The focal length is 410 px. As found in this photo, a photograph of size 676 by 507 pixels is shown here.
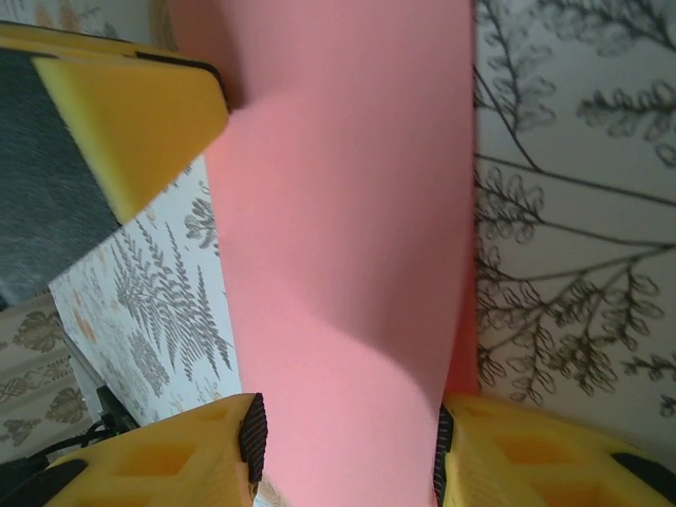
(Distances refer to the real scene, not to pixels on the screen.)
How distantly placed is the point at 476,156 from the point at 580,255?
0.024m

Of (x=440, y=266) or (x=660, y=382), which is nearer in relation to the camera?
(x=660, y=382)

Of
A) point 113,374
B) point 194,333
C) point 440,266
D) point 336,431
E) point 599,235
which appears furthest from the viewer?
point 113,374

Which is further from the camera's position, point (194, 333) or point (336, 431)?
point (194, 333)

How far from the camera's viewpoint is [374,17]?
7.8cm

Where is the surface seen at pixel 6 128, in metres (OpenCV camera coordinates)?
(-0.063, -0.024, 0.077)

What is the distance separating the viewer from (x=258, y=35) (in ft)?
0.334

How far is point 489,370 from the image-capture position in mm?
86

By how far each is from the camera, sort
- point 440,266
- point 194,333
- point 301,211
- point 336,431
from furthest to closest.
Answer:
point 194,333
point 336,431
point 301,211
point 440,266

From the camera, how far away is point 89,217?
8.9 centimetres

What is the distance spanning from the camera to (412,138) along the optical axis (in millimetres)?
81

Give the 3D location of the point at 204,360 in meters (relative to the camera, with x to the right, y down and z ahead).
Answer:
(-0.069, 0.054, 0.207)

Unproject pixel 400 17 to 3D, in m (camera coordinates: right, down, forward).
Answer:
(0.011, -0.043, 0.074)

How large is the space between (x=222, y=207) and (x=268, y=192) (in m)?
0.030

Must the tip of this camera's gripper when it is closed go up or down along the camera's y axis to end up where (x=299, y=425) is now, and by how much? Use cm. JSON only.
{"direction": "down", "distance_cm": 2.8}

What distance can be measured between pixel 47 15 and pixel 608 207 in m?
0.267

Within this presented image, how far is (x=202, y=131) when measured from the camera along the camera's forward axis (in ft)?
0.336

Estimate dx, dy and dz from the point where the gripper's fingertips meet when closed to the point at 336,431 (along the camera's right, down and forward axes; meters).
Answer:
(-0.003, 0.023, 0.042)

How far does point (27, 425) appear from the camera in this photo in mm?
627

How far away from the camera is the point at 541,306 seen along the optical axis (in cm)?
7.3

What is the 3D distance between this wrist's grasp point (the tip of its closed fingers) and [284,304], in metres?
0.048

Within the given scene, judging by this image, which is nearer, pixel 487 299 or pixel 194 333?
pixel 487 299

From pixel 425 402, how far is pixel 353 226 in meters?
0.047

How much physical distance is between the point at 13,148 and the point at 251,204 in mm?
61

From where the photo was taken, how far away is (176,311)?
21.2cm

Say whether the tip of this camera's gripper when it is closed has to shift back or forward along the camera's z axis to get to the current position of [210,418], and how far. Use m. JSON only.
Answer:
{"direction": "back", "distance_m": 0.017}

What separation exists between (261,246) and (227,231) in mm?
20
